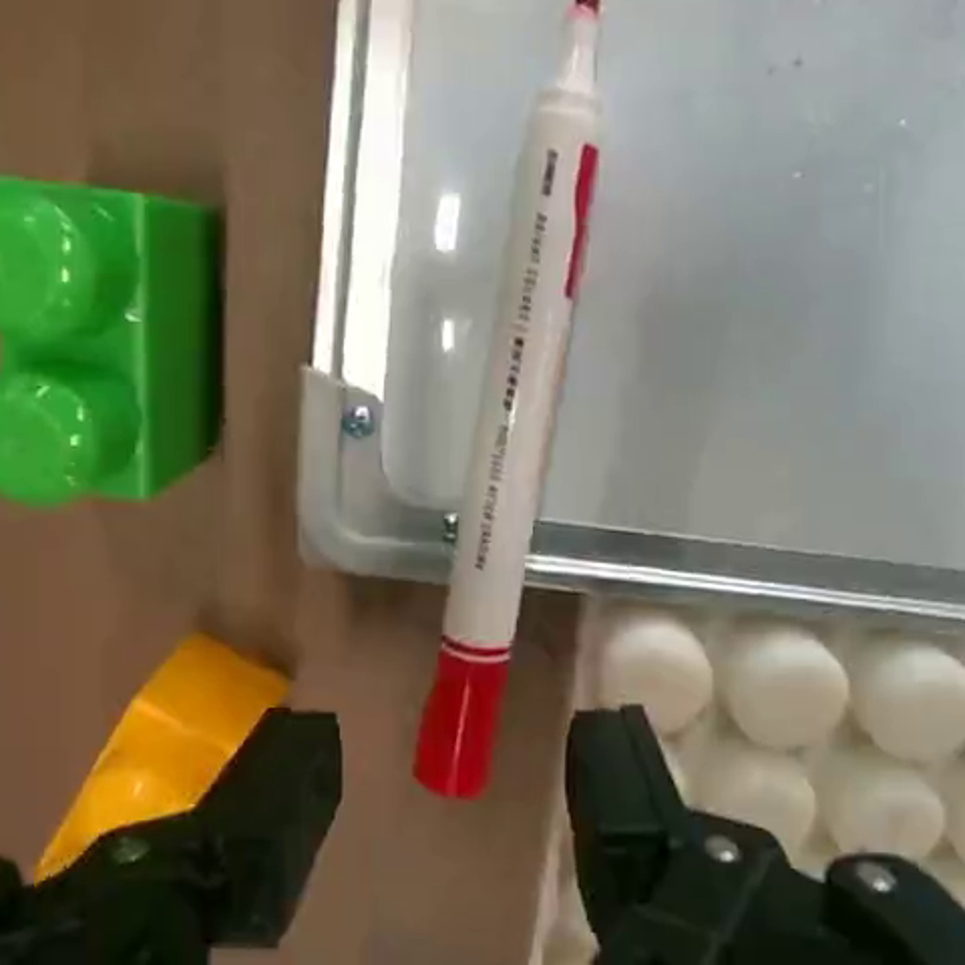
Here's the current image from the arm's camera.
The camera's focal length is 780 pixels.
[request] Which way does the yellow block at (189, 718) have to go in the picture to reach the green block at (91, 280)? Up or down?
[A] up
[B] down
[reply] A
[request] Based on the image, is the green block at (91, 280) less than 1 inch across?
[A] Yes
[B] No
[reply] B
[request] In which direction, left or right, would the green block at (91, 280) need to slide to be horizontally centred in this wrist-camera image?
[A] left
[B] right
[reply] B
